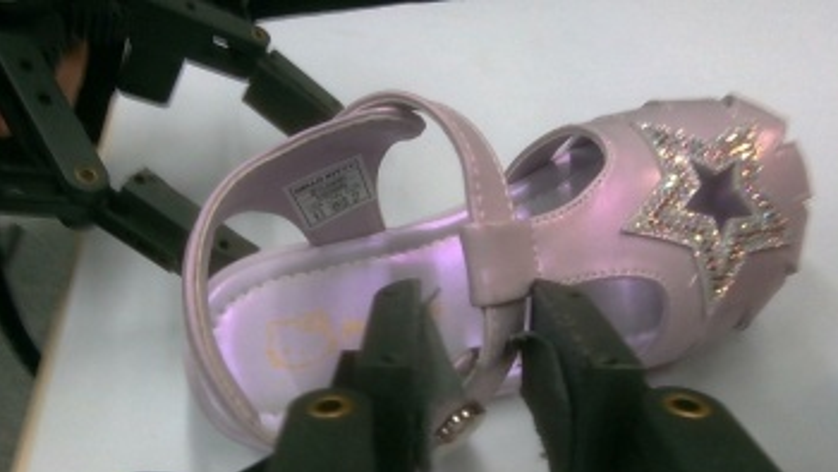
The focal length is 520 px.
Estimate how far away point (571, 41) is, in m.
0.309
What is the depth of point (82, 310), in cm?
18.3
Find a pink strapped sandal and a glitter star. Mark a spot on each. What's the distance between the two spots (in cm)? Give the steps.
Pink strapped sandal: at (645, 209), depth ≈ 13.2 cm
Glitter star: at (709, 212), depth ≈ 13.2 cm
Difference in the image plane ≈ 1.6 cm
Depth difference = 13.2 - 13.2 = 0.0 cm
Straight-line distance = √(difference in the image plane² + depth difference²) = √(1.6² + 0.0²) = 1.6 cm
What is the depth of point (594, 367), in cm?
7.2
